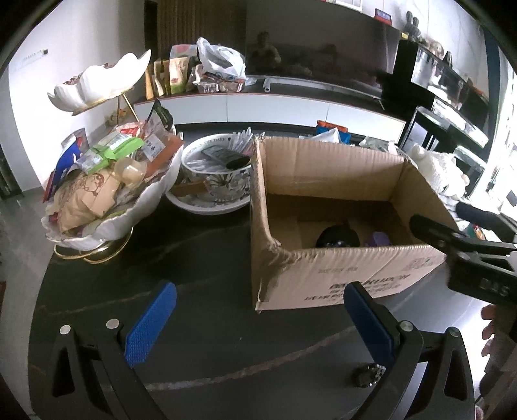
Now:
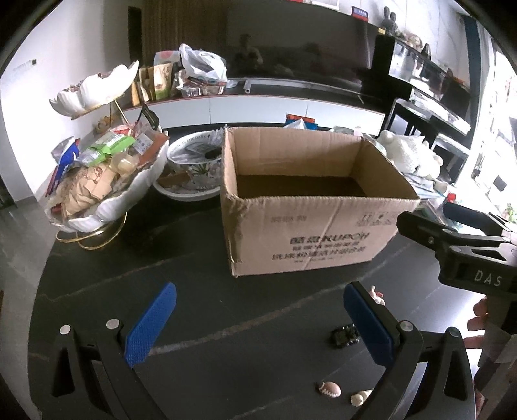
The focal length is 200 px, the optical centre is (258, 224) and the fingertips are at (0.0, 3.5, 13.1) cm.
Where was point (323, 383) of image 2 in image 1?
out of view
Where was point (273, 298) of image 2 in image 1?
[298, 336]
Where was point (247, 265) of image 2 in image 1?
[274, 303]
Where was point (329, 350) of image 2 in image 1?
[351, 389]
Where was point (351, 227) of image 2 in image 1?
[397, 272]
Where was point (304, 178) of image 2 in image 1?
[339, 201]
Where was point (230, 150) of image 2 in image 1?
[261, 167]
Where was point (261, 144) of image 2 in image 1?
[297, 160]
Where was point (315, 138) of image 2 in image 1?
[357, 157]
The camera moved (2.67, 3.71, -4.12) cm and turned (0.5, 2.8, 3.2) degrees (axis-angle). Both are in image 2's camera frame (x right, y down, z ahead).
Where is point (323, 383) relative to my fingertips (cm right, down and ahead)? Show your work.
In image 1: out of view, so can't triangulate
Depth by eye ≈ 17.2 cm
Right of the camera ≈ 7.7 cm
Down from the camera ≈ 18.8 cm
From the fingertips = (right, down, depth) − fingertips = (7.7, 18.8, 17.2) − (0.0, 3.5, 13.1) = (7.7, 15.3, 4.1) cm
Between the fingers? no
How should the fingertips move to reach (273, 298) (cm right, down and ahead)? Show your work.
In image 1: (298, 336)
Lens distortion: too large to triangulate
Depth by eye ≈ 25.9 cm
Right of the camera ≈ 2.0 cm
Down from the camera ≈ 10.1 cm
From the fingertips = (right, down, depth) − fingertips = (2.0, 10.1, 25.9) − (0.0, 3.5, 13.1) = (2.0, 6.6, 12.8) cm
Between the fingers? no
